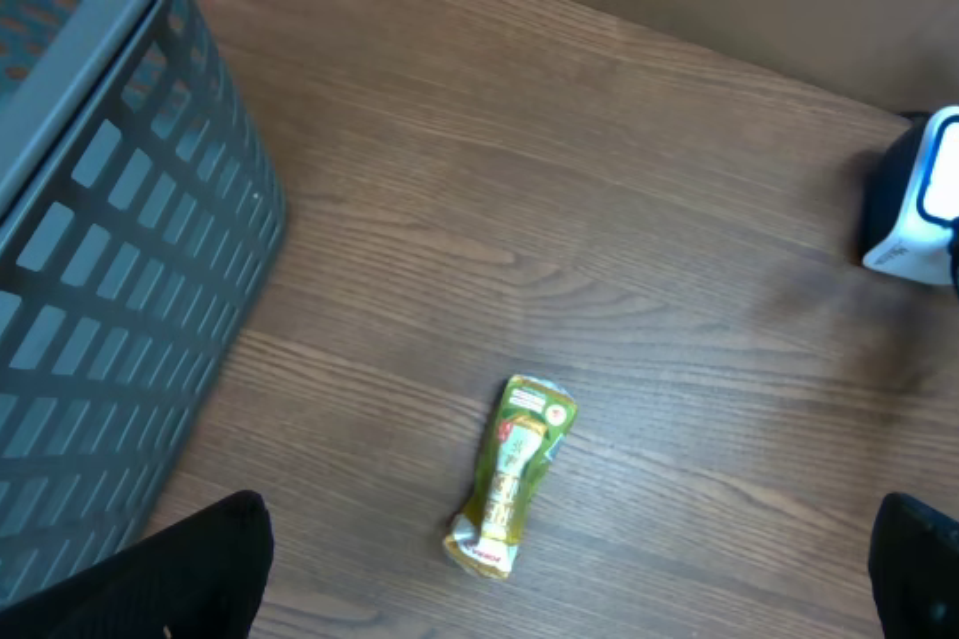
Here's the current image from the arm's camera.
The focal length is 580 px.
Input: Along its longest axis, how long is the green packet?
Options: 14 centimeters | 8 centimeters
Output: 14 centimeters
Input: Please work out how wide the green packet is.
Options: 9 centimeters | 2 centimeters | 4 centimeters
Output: 4 centimeters
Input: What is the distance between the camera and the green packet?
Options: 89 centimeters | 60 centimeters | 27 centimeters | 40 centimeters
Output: 40 centimeters
